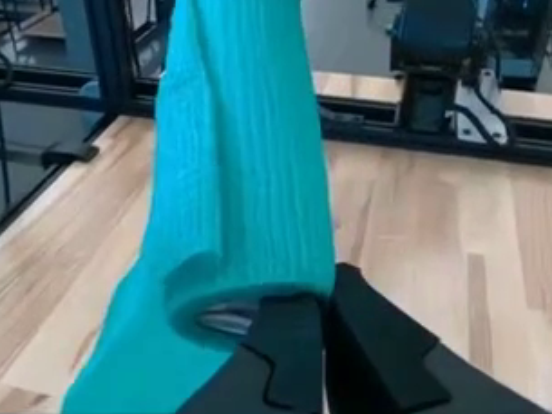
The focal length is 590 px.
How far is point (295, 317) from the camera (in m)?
0.081
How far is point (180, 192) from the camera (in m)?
0.107
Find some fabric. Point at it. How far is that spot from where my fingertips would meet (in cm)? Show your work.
Where the fingertips would meet: at (317, 298), depth ≈ 10.9 cm
Fabric: at (236, 241), depth ≈ 10.0 cm
Ahead = object depth − fingertip depth = 10.0 − 10.9 = -0.9 cm
Right of the fingertips ≈ -1.5 cm
Down from the fingertips ≈ -1.1 cm
Straight-line distance = √(ahead² + right² + down²) = √((-0.9)² + (-1.5)² + (-1.1)²) = 2.1 cm
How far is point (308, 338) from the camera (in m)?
0.074
